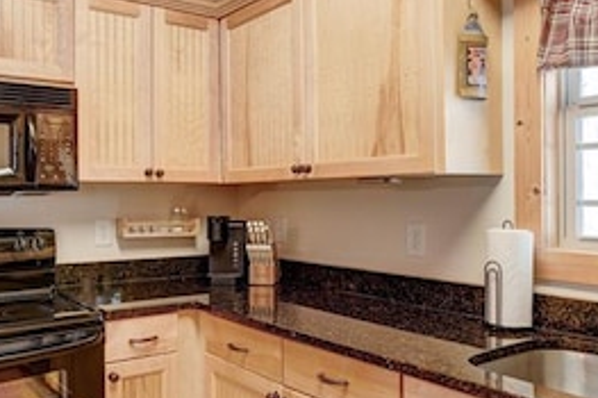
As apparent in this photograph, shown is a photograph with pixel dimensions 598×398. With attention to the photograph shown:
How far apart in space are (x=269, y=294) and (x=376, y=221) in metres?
0.51

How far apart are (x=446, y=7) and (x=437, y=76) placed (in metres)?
0.20

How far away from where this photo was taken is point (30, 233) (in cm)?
235

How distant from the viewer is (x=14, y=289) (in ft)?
7.55

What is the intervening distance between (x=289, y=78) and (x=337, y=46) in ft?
0.87

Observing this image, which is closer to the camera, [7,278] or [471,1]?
[471,1]

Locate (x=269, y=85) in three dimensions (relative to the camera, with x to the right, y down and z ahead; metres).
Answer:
(-0.13, -0.45, 2.37)

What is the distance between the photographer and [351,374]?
1.66m

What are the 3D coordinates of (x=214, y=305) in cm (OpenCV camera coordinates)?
(-32, 39, 221)

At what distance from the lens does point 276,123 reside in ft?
7.72

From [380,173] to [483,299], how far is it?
523 millimetres

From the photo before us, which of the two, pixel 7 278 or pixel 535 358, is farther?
pixel 7 278

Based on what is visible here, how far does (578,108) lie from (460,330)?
75cm

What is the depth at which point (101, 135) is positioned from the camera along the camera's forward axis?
230cm

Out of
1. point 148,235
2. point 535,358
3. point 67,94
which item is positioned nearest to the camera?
point 535,358

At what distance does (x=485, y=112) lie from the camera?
192 centimetres

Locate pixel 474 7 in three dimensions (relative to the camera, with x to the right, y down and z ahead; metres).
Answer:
(0.51, -0.57, 1.87)

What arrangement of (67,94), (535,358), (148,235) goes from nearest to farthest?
(535,358), (67,94), (148,235)

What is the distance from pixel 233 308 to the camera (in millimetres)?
2158

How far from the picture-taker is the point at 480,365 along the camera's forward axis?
158cm

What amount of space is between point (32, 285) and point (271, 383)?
109 centimetres

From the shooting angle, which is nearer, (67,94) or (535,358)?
(535,358)

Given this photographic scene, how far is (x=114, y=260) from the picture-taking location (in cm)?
266
